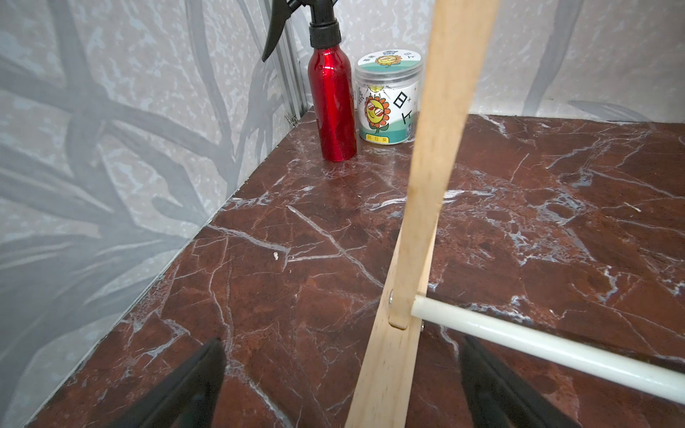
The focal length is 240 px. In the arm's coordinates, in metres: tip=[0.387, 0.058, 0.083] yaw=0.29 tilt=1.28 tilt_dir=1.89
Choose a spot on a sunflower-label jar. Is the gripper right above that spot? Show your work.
Sunflower-label jar: at (389, 100)
Spot straight below the gripper: (351, 387)
Error right in the image ≈ 0.058 m
Error up in the image ≈ 0.259 m
Image right, in the arm's axes = (cos(yaw), sin(yaw)) = (cos(0.29), sin(0.29)) = (0.958, 0.286)
Image up, in the arm's axes = (-sin(yaw), cos(yaw)) = (-0.286, 0.958)
Move = error right · image right + error up · image up = 0.058 · (0.958, 0.286) + 0.259 · (-0.286, 0.958) = (-0.019, 0.265) m
Target = tip + move = (0.387, 0.058) + (-0.019, 0.265) = (0.368, 0.323) m
Distance to move = √((-0.019)² + 0.265²) = 0.266 m
Lined up (within 0.02 m)? 0.266 ≥ 0.02, so no
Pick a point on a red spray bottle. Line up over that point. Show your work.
Red spray bottle: at (334, 107)
Spot straight below the gripper: (351, 387)
Error right in the image ≈ -0.007 m
Error up in the image ≈ 0.236 m
Image right, in the arm's axes = (cos(yaw), sin(yaw)) = (cos(0.29), sin(0.29)) = (0.958, 0.286)
Image up, in the arm's axes = (-sin(yaw), cos(yaw)) = (-0.286, 0.958)
Move = error right · image right + error up · image up = -0.007 · (0.958, 0.286) + 0.236 · (-0.286, 0.958) = (-0.074, 0.224) m
Target = tip + move = (0.387, 0.058) + (-0.074, 0.224) = (0.313, 0.282) m
Distance to move = √((-0.074)² + 0.224²) = 0.236 m
Lined up already (within 0.02 m)? 0.236 ≥ 0.02, so no
